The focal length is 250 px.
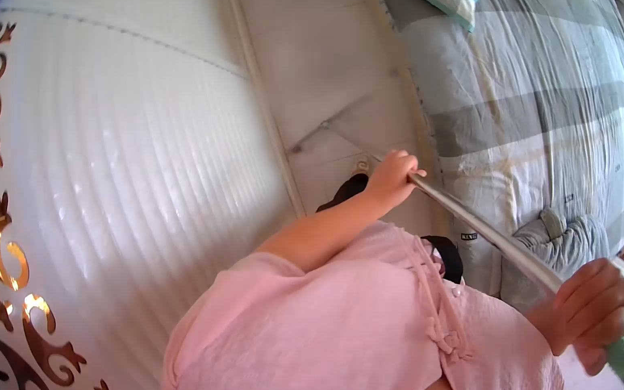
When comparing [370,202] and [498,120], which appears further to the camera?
[498,120]

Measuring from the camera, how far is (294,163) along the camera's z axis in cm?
128.8

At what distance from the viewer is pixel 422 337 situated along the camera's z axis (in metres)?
0.159

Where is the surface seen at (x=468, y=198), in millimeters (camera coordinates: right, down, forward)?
(535, 13, 725)

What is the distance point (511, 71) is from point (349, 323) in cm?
92.7

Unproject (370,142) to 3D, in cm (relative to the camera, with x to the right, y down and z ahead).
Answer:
(29.2, -26.4, 120.0)

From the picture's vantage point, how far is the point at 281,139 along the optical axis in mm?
1249

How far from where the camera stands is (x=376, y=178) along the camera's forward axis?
0.414 metres

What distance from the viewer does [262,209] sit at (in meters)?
0.859

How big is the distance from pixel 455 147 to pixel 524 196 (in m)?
0.366

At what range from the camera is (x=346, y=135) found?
3.989 feet

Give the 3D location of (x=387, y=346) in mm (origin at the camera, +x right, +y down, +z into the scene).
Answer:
(53, 110, 149)

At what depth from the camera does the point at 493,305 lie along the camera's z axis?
194mm

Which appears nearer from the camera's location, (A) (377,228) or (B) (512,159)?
(A) (377,228)

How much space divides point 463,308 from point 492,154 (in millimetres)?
689

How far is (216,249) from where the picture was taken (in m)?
0.540

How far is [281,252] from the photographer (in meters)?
0.384

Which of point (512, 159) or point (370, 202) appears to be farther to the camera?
point (512, 159)

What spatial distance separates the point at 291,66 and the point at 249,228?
2.870 feet

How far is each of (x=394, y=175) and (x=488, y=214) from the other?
0.586m

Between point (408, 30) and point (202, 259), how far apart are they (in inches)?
36.10
